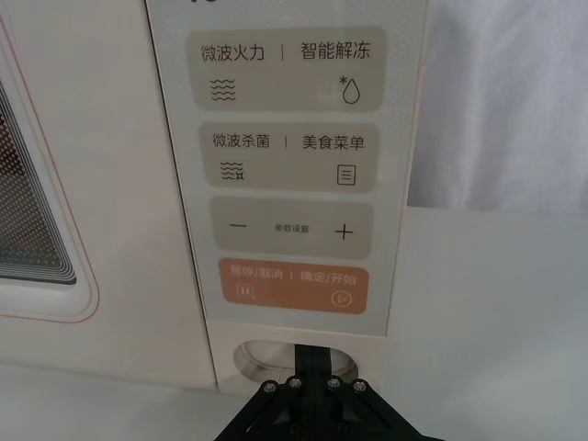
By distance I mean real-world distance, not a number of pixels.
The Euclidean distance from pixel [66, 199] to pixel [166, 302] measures 5.9 centimeters.
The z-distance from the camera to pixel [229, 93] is 11.1 centimeters.
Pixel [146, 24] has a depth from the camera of 10.6 centimeters.
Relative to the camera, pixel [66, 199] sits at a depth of 14.5 centimeters.
